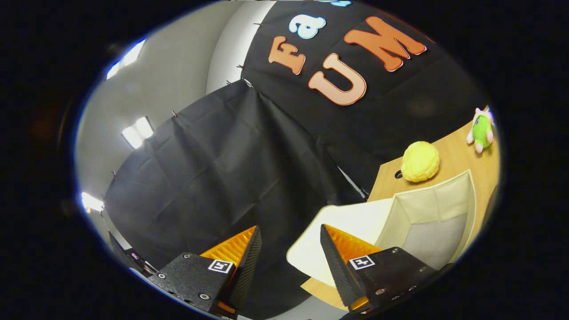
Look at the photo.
- point-to-point distance the black cloth wall at pixel <230, 169>–the spot at <178, 232>: 0.59 meters
- depth to the black cloth wall at pixel <230, 169>: 0.79 meters
- the spot at <283, 265> range from camera: 0.69 meters
- viewer distance to the spot at <311, 61>: 0.60 meters
- larger camera distance the spot at <229, 107> or the spot at <178, 232>: the spot at <229, 107>
